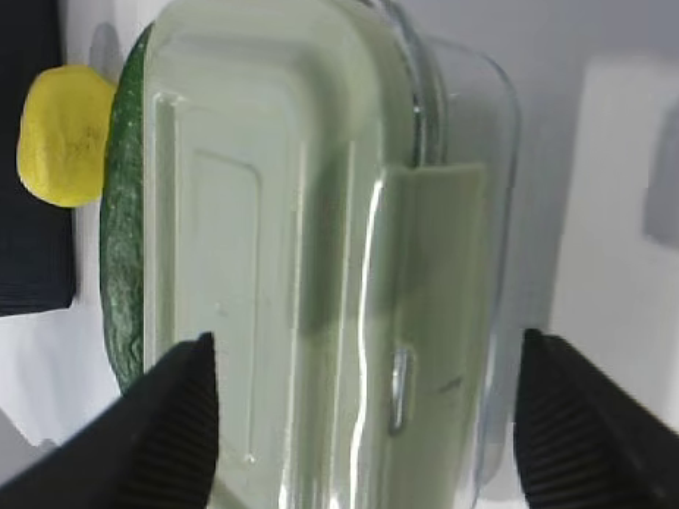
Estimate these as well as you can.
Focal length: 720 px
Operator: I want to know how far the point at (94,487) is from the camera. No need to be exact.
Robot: approximately 8 centimetres
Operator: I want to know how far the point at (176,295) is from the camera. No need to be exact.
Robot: approximately 19 centimetres
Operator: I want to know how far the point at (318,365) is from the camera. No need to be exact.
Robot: approximately 14 centimetres
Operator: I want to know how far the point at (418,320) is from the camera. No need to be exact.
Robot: approximately 13 centimetres
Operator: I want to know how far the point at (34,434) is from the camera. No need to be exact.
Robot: approximately 57 centimetres
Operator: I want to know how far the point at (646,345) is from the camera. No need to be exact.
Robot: approximately 15 centimetres
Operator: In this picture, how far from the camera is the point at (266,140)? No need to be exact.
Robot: approximately 14 centimetres
